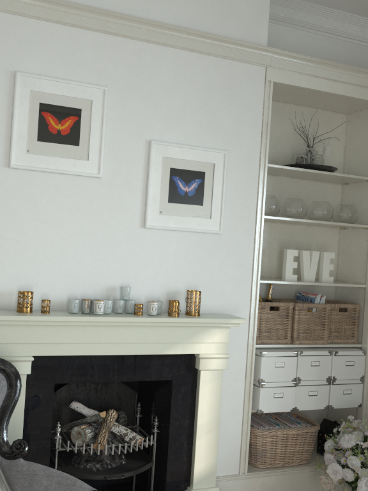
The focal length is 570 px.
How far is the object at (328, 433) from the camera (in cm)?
392.4
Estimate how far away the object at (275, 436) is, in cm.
379.4
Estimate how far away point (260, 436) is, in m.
3.720
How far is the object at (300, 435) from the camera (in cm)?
385.7
